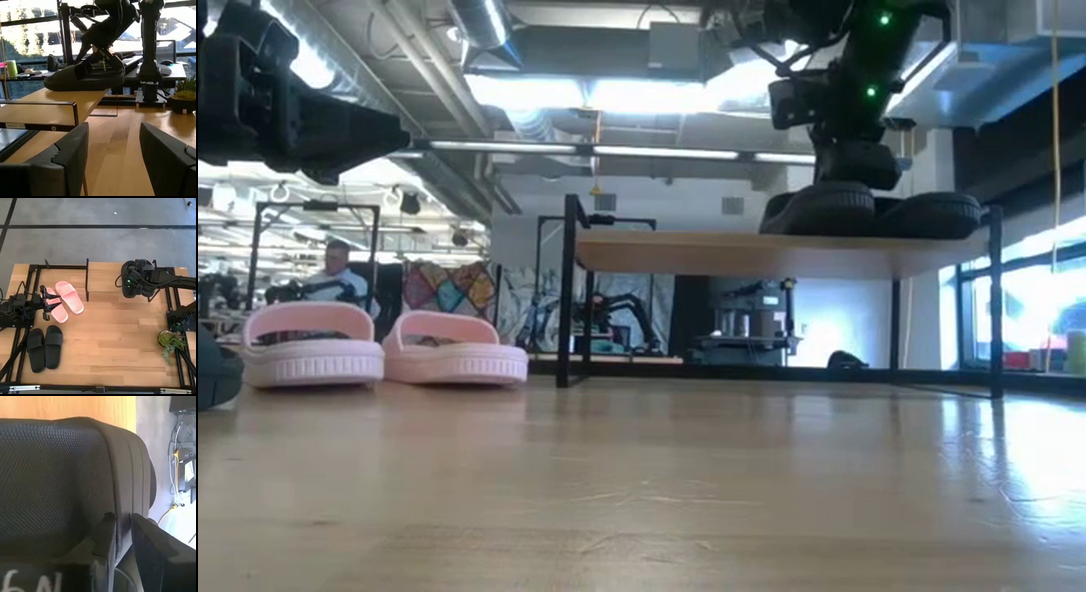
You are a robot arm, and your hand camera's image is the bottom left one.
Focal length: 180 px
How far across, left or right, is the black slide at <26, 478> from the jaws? Left: 1.9in.
